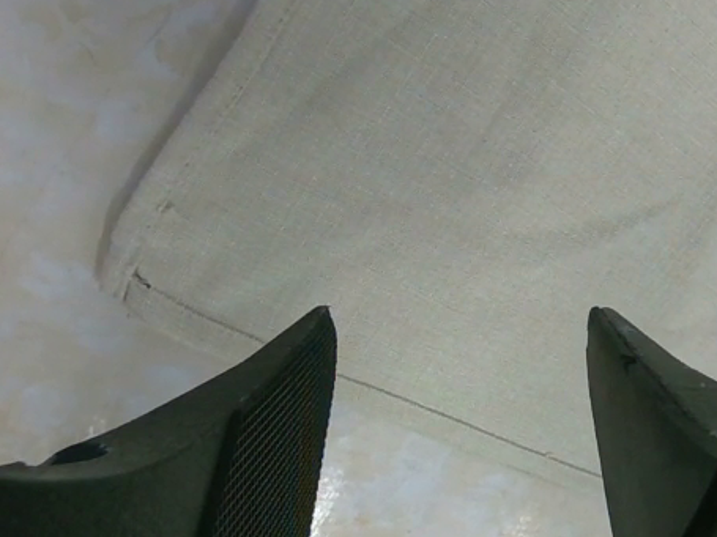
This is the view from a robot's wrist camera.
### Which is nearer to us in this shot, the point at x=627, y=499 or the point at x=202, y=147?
The point at x=627, y=499 is closer.

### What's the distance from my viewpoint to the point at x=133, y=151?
Maybe 211 millimeters.

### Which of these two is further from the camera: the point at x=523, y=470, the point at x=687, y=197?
the point at x=523, y=470

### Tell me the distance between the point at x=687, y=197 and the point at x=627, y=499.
Close to 174 millimeters.

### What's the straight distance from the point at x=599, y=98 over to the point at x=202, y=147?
I get 132 millimeters.

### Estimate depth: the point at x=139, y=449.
About 79 millimeters from the camera.

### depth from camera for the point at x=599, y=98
Somewhere near 224 millimeters.

